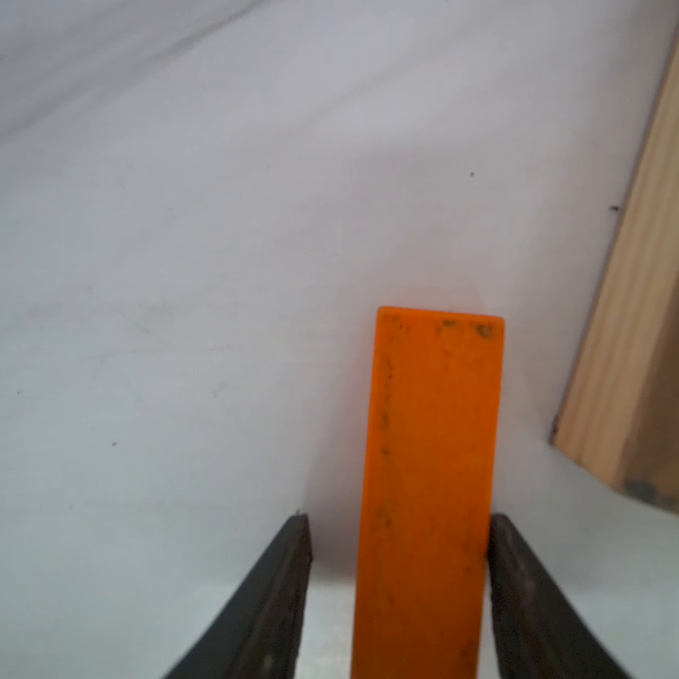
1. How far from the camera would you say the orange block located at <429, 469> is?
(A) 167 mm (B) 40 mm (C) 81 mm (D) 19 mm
(C)
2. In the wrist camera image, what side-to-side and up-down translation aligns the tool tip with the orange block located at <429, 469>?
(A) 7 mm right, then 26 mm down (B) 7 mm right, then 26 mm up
(B)
